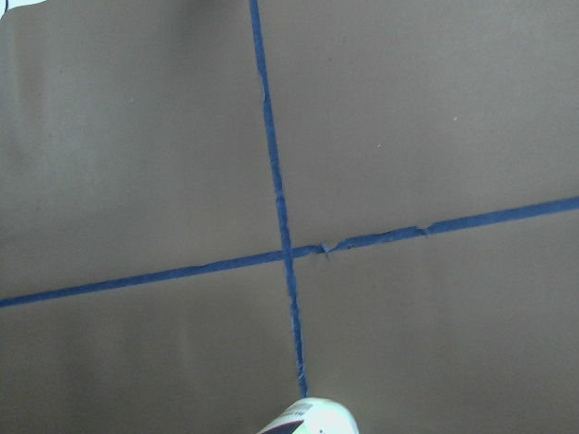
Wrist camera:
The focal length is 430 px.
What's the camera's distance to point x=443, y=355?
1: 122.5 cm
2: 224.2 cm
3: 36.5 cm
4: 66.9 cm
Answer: 3
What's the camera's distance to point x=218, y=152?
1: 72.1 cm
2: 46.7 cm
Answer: 2
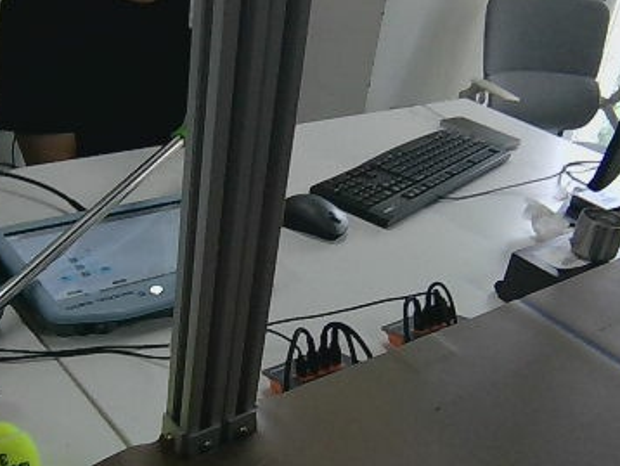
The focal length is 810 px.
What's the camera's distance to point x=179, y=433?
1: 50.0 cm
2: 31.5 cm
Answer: 1
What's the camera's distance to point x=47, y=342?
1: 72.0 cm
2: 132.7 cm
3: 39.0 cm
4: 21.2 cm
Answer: 1
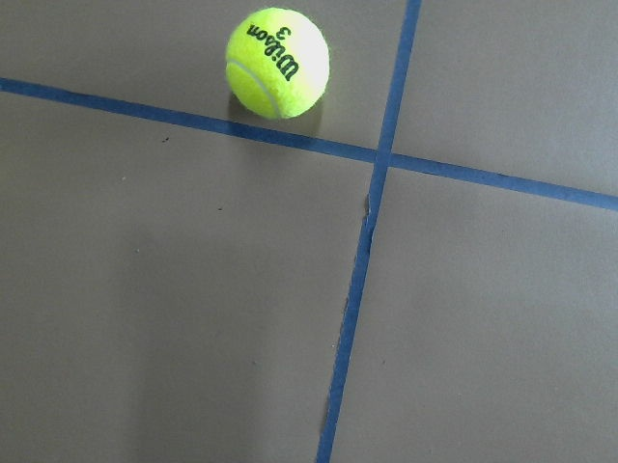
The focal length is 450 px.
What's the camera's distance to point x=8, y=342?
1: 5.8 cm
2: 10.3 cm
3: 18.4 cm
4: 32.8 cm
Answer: 4
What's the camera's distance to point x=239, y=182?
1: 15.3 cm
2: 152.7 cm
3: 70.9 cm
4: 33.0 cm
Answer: 4
